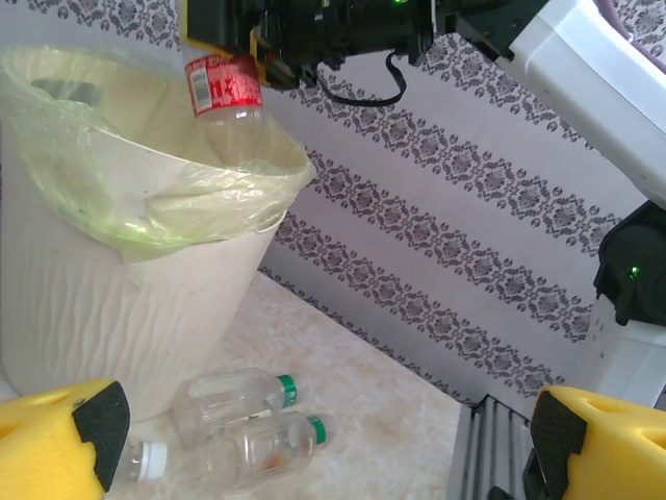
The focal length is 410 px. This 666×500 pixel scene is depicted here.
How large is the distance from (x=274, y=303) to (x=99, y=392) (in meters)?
0.637

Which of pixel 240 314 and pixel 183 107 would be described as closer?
pixel 183 107

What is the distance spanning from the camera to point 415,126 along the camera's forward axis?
0.685 metres

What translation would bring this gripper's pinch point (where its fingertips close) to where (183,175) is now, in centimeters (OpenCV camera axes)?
(-9.8, -8.8, 18.6)

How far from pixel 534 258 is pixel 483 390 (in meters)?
0.259

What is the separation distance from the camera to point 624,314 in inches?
12.35

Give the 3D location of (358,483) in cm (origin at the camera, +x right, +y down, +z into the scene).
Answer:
(3.8, 26.6, 47.0)

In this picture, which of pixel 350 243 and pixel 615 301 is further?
pixel 350 243

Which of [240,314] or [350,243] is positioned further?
[350,243]

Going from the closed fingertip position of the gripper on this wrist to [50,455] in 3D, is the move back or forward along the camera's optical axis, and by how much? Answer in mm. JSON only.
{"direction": "back", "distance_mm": 24}

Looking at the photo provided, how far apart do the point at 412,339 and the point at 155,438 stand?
0.495m

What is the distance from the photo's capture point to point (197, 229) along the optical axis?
0.307 meters

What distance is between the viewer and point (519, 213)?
25.65 inches

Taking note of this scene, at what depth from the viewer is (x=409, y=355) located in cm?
78.6

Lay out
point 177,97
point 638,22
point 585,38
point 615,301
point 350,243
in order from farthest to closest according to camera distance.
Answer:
point 350,243 → point 638,22 → point 177,97 → point 615,301 → point 585,38

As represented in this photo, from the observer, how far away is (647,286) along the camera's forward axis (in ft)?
0.967

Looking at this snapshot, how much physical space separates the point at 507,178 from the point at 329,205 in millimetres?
314

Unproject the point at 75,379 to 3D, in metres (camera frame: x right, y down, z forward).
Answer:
(-0.230, 0.116, 0.371)

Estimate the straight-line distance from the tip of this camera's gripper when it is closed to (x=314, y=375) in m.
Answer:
0.526

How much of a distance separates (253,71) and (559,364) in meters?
0.658

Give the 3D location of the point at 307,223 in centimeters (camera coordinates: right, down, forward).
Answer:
(-3.7, -5.9, 81.1)

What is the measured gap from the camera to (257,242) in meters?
0.369

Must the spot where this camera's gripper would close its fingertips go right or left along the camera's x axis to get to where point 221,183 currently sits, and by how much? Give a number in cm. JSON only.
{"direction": "left", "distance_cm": 7.6}

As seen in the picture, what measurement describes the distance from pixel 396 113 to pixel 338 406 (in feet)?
1.569

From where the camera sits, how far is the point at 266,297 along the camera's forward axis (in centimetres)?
72.4

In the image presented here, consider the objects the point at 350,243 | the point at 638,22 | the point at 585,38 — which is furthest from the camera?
the point at 350,243

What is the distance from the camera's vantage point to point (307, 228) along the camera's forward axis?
813 millimetres
